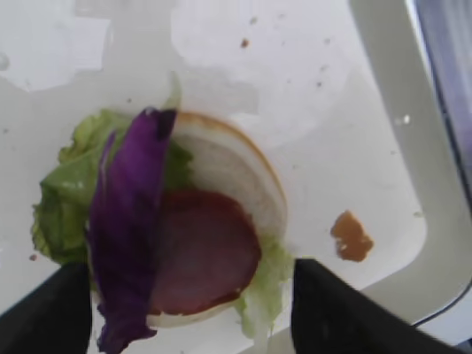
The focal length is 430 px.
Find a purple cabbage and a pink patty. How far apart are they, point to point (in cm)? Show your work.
Purple cabbage: at (127, 226), depth ≈ 13.8 cm
Pink patty: at (202, 253), depth ≈ 15.3 cm
Difference across the image ≈ 2.6 cm
Depth difference = 15.3 - 13.8 = 1.5 cm
Straight-line distance = sqrt(difference across the image^2 + depth difference^2) = sqrt(2.6^2 + 1.5^2) = 3.0 cm
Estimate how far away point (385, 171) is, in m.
0.186
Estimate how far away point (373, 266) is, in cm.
20.8
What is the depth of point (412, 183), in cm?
19.0
